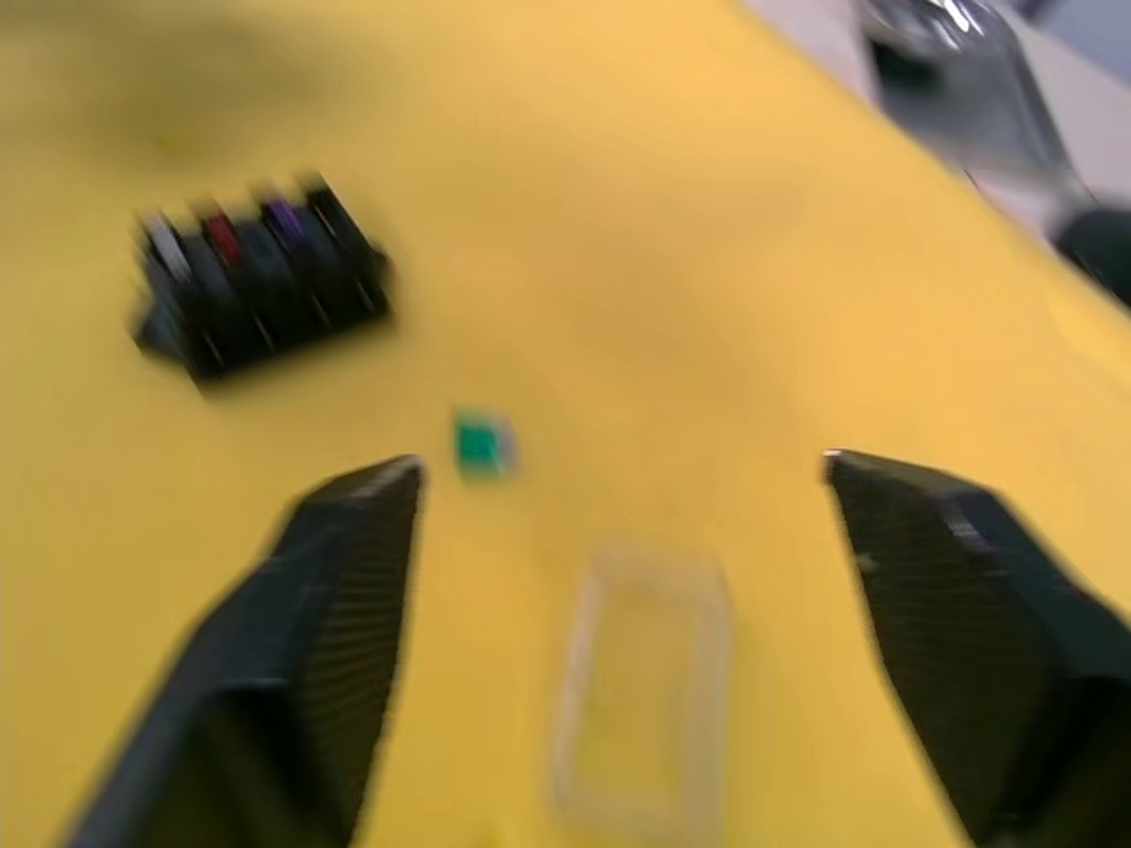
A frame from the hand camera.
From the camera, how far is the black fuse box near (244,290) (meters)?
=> The camera is 0.194 meters from the black fuse box near (244,290).
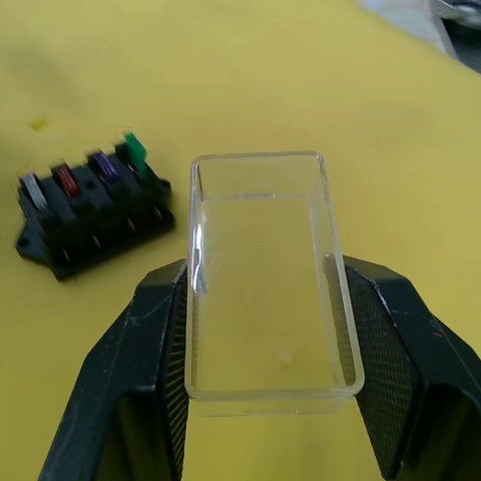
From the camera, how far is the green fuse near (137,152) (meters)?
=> The camera is 0.183 meters from the green fuse near (137,152).
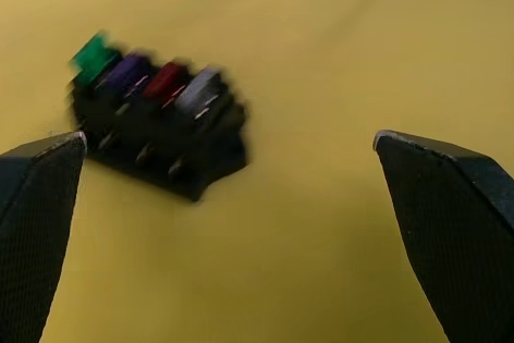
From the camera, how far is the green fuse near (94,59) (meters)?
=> The camera is 0.175 meters from the green fuse near (94,59).
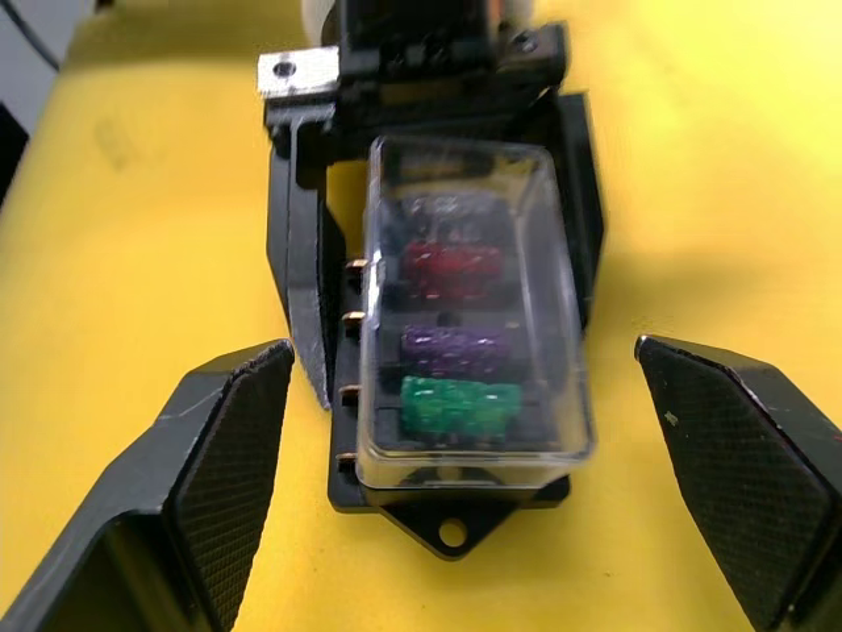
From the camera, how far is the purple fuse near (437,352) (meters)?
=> The camera is 0.101 meters from the purple fuse near (437,352).
